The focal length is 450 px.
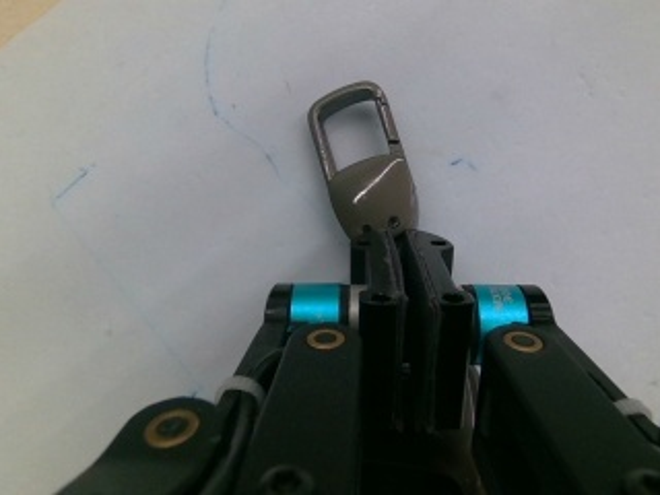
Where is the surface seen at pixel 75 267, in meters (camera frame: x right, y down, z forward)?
(-0.068, 0.005, 0.123)

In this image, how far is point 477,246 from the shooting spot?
0.113m

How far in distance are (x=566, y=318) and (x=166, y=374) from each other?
0.334ft

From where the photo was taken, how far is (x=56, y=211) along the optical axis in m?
0.126

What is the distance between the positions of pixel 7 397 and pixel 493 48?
0.159m

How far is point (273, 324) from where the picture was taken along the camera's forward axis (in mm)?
86

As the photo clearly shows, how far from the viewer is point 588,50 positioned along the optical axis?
118 millimetres

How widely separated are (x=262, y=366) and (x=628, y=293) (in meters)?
0.092

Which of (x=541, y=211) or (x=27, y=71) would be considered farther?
(x=27, y=71)

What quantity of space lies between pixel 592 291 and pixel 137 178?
12.4cm

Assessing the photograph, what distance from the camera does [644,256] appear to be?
10.8 cm

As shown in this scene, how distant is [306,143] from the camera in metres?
0.121

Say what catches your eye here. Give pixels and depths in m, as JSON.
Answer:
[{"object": "grey-brown metal snap clip", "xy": [361, 163], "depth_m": 0.093}]

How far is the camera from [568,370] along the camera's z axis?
0.064 m

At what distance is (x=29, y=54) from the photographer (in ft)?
0.439

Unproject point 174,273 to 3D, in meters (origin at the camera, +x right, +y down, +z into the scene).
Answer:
(-0.041, 0.007, 0.120)
